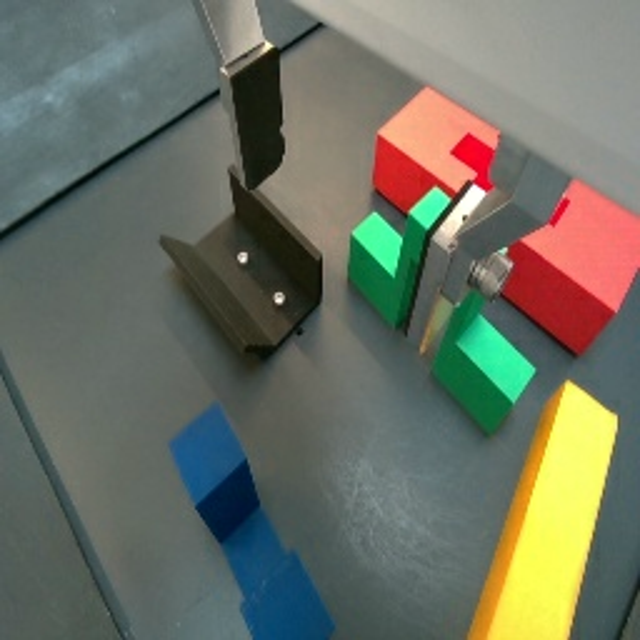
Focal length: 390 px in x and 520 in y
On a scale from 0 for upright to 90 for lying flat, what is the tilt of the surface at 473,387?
1°.

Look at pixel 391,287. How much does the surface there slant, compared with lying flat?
90°.

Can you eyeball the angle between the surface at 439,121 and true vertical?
90°.

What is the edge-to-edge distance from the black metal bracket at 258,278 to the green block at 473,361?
103 mm.

